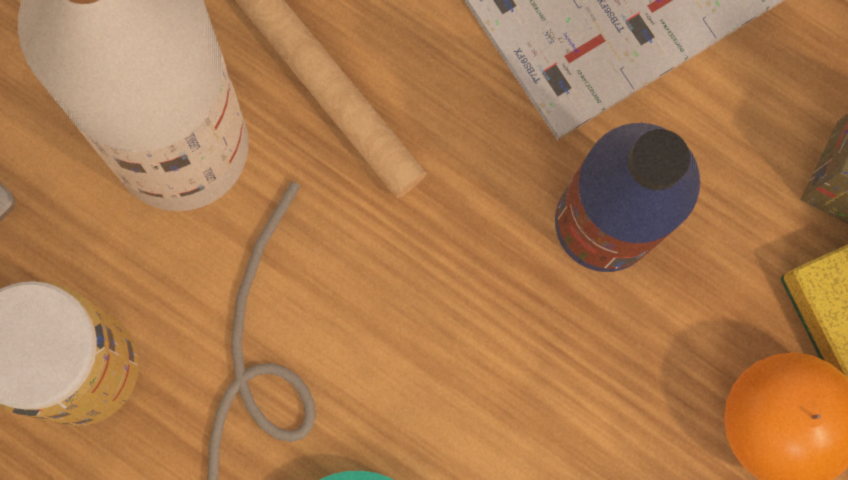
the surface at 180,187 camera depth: 80.7 centimeters
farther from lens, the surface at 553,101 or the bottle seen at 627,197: the surface at 553,101
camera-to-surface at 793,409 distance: 78.6 centimeters
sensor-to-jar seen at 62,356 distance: 71.4 centimeters
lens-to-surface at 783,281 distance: 86.9 centimeters
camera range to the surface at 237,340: 84.8 centimeters
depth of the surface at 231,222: 86.8 centimeters
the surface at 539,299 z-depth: 86.6 centimeters
